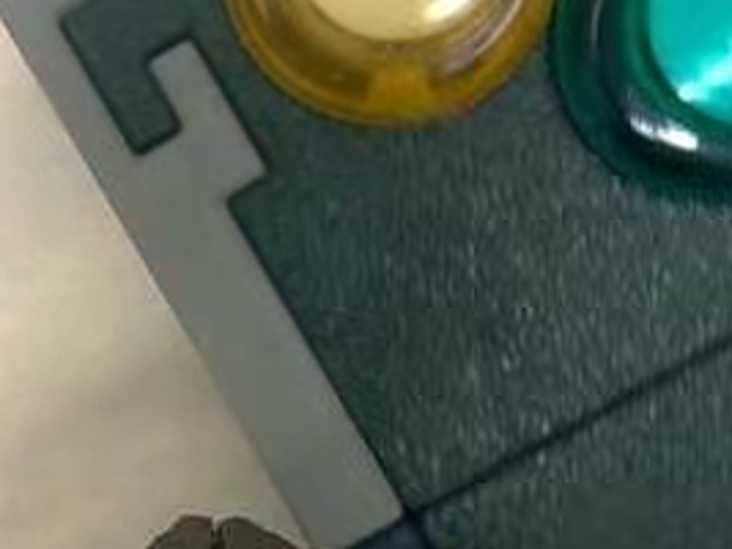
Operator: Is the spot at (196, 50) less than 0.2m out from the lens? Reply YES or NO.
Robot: YES.
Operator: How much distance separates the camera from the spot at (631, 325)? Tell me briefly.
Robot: The spot at (631, 325) sits about 0.128m away.
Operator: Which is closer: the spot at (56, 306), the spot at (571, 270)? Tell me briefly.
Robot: The spot at (571, 270), by the look of it.
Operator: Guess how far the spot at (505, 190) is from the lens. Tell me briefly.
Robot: About 0.127m from the camera.
